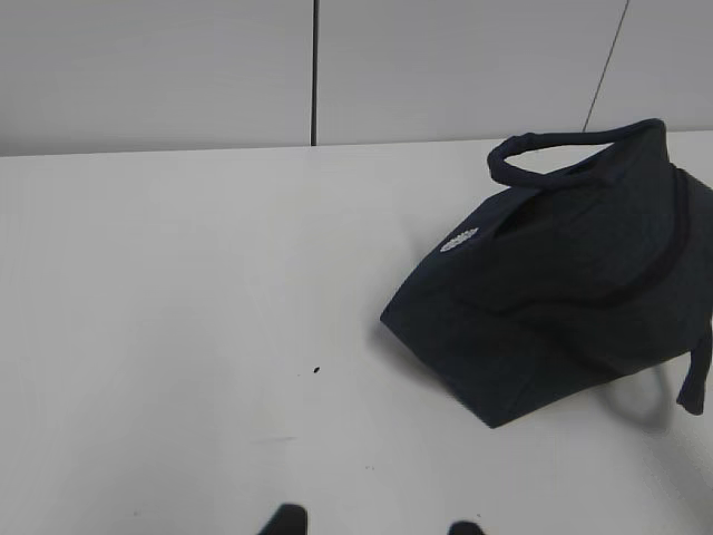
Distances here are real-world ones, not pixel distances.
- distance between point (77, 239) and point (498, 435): 41 cm
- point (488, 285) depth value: 37 cm
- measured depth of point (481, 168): 62 cm
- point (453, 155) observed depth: 64 cm
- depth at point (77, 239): 52 cm
